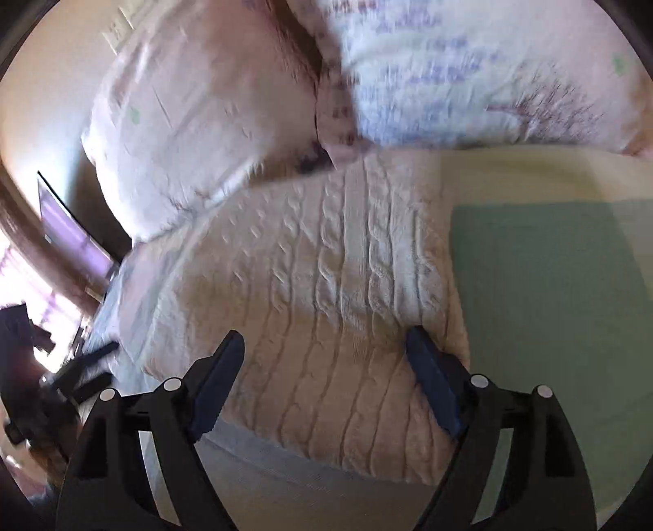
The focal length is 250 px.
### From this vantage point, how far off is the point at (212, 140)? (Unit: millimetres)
248 mm from the camera.

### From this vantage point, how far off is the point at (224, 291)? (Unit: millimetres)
152 mm from the camera.

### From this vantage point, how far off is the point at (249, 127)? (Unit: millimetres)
239 mm from the camera.

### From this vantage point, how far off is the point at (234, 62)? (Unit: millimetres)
184 mm from the camera.

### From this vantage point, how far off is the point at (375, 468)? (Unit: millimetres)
75 mm from the camera.

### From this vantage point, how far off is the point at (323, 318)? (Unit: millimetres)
123 mm from the camera.

